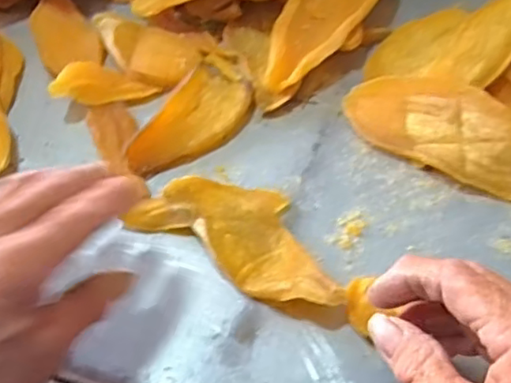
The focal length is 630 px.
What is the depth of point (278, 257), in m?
0.33
